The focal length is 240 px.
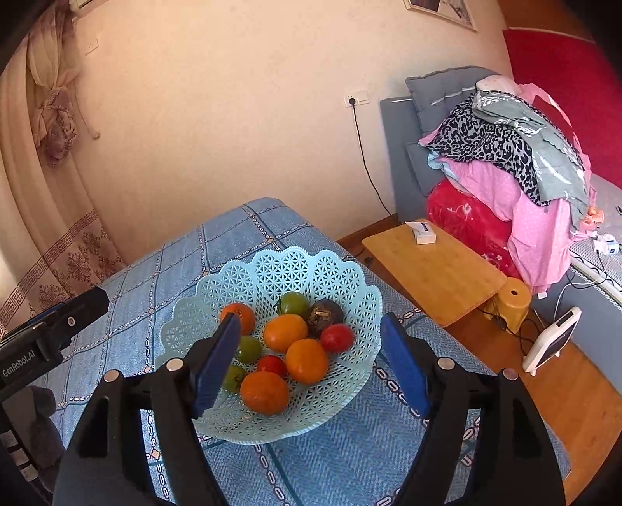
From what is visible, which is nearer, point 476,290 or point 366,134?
point 476,290

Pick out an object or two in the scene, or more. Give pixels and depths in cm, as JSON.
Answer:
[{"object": "pale blue lattice basket", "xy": [280, 269], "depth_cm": 28.8}, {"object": "big orange", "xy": [265, 392], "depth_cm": 15.4}, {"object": "low wooden table", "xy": [432, 273], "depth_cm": 83.4}]

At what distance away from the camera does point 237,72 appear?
0.880 meters

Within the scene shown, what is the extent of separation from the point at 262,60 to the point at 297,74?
20.3 cm

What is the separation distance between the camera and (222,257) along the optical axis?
1.319 ft

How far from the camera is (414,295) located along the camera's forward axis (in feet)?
2.578

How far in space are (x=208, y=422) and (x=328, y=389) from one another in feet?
0.322

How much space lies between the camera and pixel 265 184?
1.208m

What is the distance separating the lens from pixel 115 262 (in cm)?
97.1

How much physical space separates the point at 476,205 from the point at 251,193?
1.167m

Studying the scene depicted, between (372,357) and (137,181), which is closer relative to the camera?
(372,357)

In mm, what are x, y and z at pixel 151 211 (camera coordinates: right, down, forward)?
(-800, -224, 1021)

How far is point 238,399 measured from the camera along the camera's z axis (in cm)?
18.4

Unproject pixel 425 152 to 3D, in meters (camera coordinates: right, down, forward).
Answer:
(0.664, -0.580, 1.149)

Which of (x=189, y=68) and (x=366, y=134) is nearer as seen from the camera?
(x=189, y=68)

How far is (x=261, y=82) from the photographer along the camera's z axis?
94.7cm

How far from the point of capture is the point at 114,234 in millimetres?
968

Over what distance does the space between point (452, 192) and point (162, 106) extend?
154.4 centimetres
